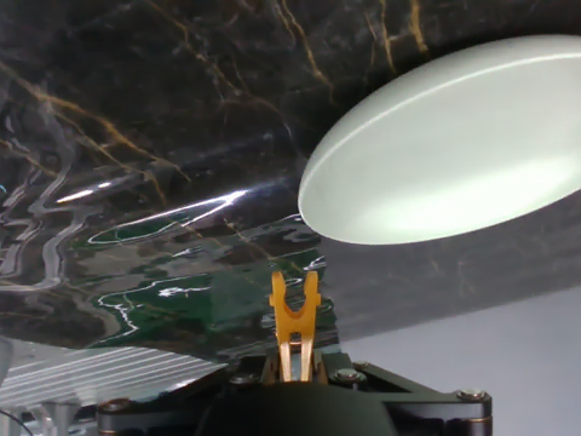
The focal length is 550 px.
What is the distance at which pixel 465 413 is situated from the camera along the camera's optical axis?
0.12 meters

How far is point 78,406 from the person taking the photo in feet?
3.22

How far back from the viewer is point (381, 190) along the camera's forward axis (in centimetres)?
35.1

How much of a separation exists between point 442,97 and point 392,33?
58 mm

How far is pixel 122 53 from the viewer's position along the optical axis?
219mm

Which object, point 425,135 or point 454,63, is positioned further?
point 425,135

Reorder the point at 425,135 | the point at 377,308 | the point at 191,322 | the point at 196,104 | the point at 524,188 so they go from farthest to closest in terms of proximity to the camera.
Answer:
1. the point at 377,308
2. the point at 191,322
3. the point at 524,188
4. the point at 425,135
5. the point at 196,104

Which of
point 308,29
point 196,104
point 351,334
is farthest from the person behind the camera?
point 351,334

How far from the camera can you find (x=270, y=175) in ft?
1.08

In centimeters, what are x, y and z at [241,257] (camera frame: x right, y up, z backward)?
(-4.0, -3.2, -44.8)

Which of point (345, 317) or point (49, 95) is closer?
point (49, 95)

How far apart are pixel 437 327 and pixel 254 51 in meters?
0.82

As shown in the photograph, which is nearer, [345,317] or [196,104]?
[196,104]

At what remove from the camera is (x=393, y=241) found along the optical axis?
0.38m

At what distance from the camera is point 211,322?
62.1 cm

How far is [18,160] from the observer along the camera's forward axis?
27.4cm

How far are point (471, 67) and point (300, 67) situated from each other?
73 millimetres

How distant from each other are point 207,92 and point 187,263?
8.62 inches

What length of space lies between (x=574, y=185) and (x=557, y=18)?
14.4 cm

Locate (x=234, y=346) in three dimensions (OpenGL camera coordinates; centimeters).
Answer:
(-7.9, -18.1, -77.1)

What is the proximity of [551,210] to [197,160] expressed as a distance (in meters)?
0.32

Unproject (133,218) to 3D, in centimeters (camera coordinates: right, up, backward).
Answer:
(-10.0, 0.0, -35.4)

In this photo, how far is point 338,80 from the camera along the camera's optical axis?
0.26 metres
